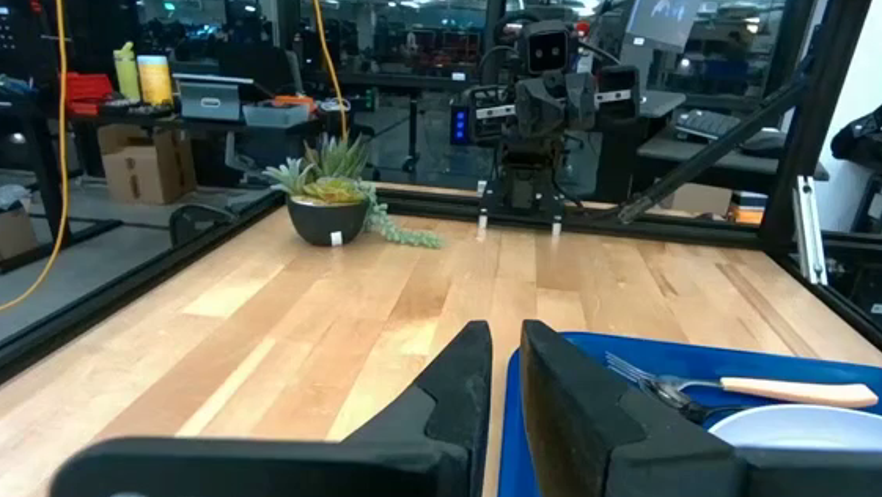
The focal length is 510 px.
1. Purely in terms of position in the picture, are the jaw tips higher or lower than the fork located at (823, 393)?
Higher.
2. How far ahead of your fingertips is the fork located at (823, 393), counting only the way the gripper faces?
0.24 m.
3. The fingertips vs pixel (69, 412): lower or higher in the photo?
Higher.
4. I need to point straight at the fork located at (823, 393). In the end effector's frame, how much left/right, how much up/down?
0.28 m right, 0.18 m down.
